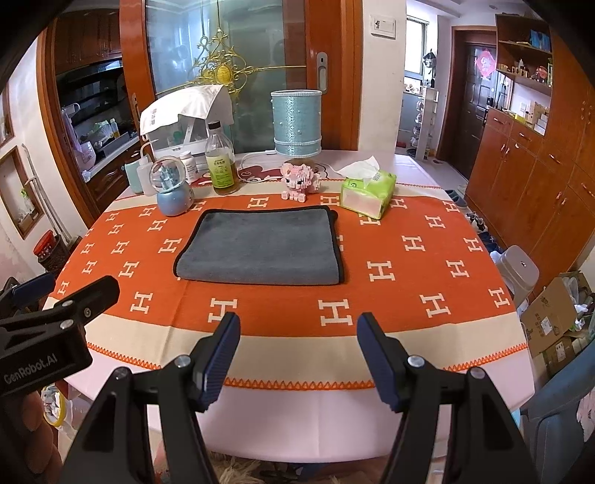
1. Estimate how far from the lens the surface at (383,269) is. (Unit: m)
0.388 m
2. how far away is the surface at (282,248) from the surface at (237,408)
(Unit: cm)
28.1 cm
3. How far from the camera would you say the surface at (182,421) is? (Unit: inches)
2.0 in
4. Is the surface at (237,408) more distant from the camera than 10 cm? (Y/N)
Y
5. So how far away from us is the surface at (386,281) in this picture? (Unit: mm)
369 mm
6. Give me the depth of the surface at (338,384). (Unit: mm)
259 mm
